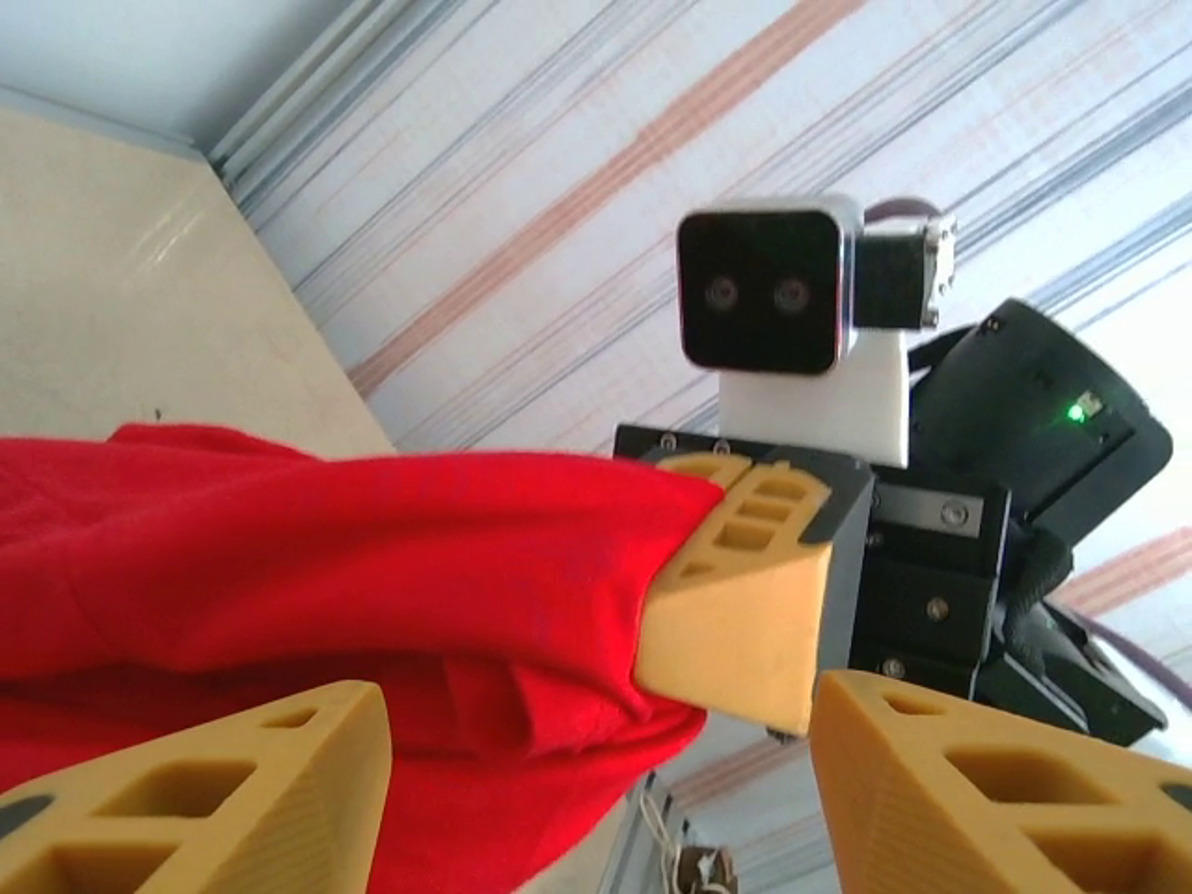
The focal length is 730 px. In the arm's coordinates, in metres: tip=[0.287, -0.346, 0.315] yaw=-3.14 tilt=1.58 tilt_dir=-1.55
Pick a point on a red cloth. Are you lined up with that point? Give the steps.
Red cloth: pixel (196, 576)
Going straight down, the gripper lands: below the image
Offset right in the image: about -0.043 m
Offset up in the image: about 0.022 m
Image right, in the arm's axes = (cos(yaw), sin(yaw)) = (cos(-3.14), sin(-3.14)) = (-1.000, -0.002)
Image up, in the arm's axes = (-sin(yaw), cos(yaw)) = (0.002, -1.000)
Move = offset right * image right + offset up * image up = -0.043 * (-1.000, -0.002) + 0.022 * (0.002, -1.000) = (0.043, -0.022) m
Target = tip + move = (0.287, -0.346) + (0.043, -0.022) = (0.330, -0.368) m
Length of the move = sqrt(0.043^2 + (-0.022)^2) = 0.048 m
Lined up (within 0.02 m)? 0.048 >= 0.02, so no
